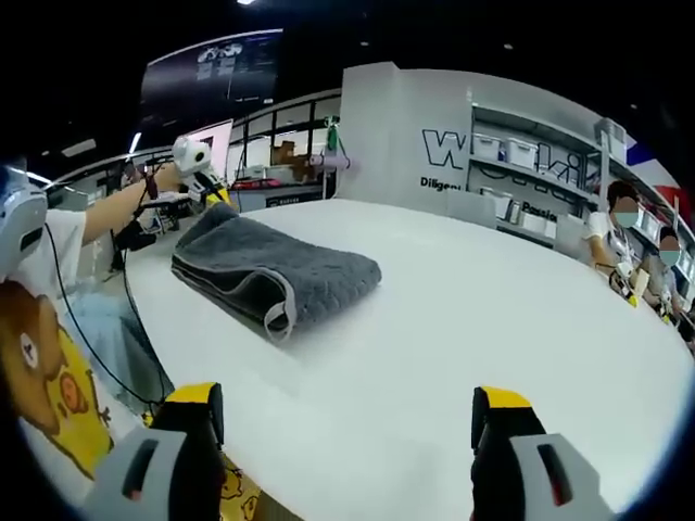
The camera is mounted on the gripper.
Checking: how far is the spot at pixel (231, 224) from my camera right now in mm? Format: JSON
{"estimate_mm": 344}
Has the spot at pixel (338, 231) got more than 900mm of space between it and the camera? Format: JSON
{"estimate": false}
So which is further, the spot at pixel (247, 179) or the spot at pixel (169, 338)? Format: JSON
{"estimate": "spot at pixel (247, 179)"}
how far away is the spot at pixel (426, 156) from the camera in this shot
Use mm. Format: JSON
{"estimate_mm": 2360}
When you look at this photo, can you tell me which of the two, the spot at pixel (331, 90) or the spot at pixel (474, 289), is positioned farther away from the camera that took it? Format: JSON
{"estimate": "spot at pixel (331, 90)"}
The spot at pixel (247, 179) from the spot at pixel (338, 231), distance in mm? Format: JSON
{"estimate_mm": 2575}
